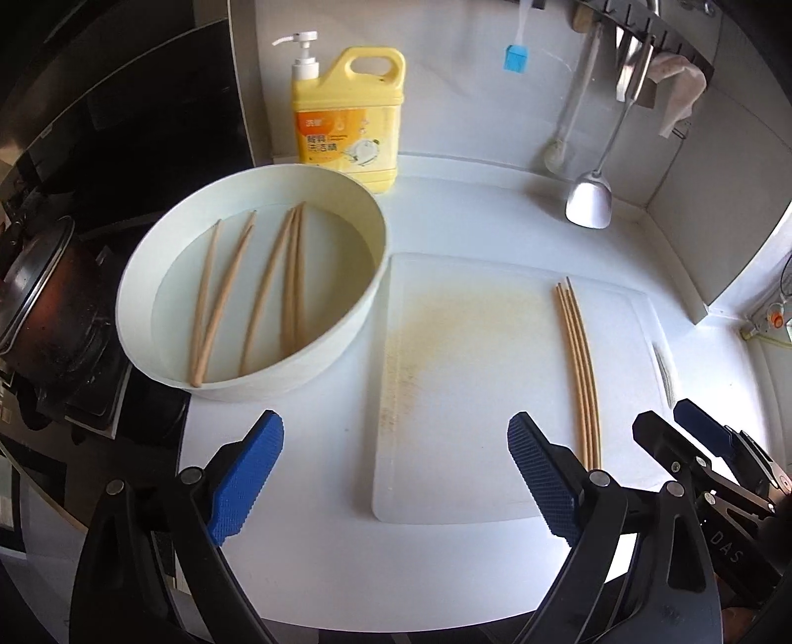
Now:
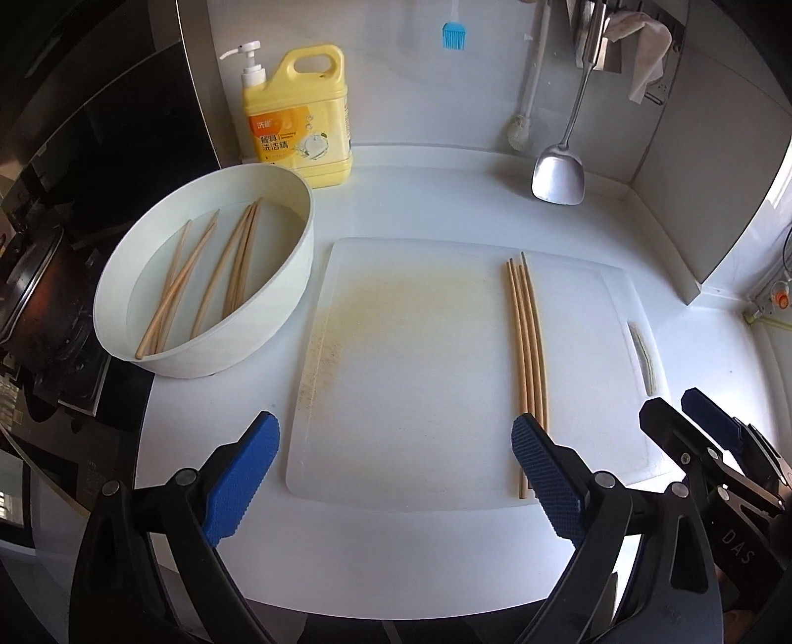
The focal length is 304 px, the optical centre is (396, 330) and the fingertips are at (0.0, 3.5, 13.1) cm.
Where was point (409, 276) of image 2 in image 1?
[472, 296]
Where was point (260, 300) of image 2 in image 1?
[350, 322]
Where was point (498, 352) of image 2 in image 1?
[557, 372]
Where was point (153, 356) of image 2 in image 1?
[219, 385]
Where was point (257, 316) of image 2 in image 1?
[340, 338]
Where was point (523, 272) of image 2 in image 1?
[570, 296]
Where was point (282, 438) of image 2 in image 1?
[361, 463]
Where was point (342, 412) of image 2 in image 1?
[426, 434]
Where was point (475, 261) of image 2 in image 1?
[528, 284]
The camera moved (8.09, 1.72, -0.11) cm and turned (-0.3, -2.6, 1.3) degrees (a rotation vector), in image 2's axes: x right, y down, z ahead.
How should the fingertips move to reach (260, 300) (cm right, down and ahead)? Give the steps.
In image 1: (350, 322)
Lens distortion: too large to triangulate
Estimated depth ~ 21.6 cm
Right of the camera ~ -10.4 cm
Down from the camera ~ -2.3 cm
From the fingertips = (right, down, depth) - fingertips = (-10.4, -2.3, 21.6) - (0.0, 3.5, 13.1) = (-10.4, -5.8, 8.5) cm
Between the fingers? no
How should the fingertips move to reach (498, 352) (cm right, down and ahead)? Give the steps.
In image 1: (557, 372)
Lens distortion: too large to triangulate
Estimated depth ~ 26.4 cm
Right of the camera ~ 9.3 cm
Down from the camera ~ 2.0 cm
From the fingertips = (right, down, depth) - fingertips = (9.3, 2.0, 26.4) - (0.0, 3.5, 13.1) = (9.3, -1.5, 13.3) cm
Between the fingers? no
